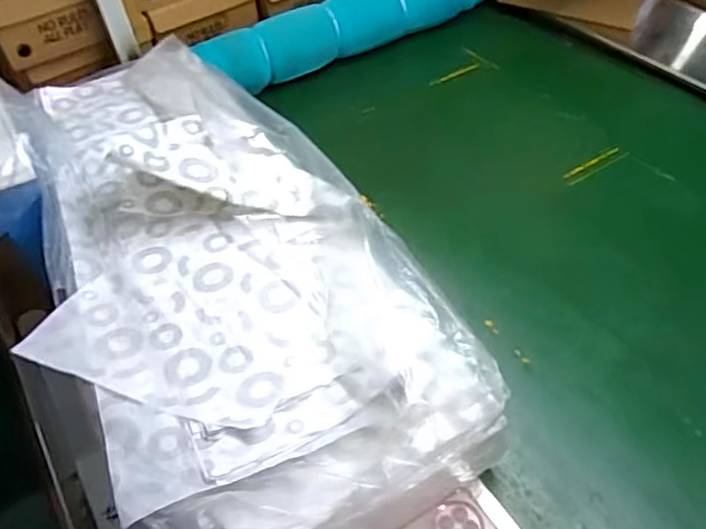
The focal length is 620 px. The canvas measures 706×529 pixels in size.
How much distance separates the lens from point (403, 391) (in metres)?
0.56

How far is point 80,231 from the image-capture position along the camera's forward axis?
2.605 ft

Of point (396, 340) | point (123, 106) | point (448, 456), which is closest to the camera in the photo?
point (448, 456)

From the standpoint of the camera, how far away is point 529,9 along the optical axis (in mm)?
1415

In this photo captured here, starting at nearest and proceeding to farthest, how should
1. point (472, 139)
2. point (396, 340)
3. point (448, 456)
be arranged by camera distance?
point (448, 456) → point (396, 340) → point (472, 139)

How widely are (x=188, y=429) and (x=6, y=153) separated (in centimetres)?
46.6

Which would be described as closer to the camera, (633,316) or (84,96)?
(633,316)

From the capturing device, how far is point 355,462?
0.55 metres

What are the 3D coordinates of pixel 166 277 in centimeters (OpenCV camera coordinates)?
(-22.0, 1.5, 72.7)

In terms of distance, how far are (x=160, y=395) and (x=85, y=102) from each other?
0.64m

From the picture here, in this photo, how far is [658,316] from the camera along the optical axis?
84.3 centimetres

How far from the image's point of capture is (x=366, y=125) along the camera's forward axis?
127.2 cm

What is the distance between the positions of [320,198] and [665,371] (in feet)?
1.61

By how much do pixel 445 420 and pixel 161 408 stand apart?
271 millimetres

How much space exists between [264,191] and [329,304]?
0.614ft

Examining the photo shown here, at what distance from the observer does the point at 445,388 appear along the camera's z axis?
1.910 ft

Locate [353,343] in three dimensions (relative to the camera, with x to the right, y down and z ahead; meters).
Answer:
(0.000, 0.080, 0.621)

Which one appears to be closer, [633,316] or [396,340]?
[396,340]

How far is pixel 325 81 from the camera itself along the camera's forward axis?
135.4cm

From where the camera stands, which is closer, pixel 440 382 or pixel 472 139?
pixel 440 382

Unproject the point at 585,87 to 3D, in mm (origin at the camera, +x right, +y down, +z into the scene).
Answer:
(463, -351, 1238)

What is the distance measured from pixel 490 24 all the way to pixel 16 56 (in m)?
0.97

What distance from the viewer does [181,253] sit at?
755mm
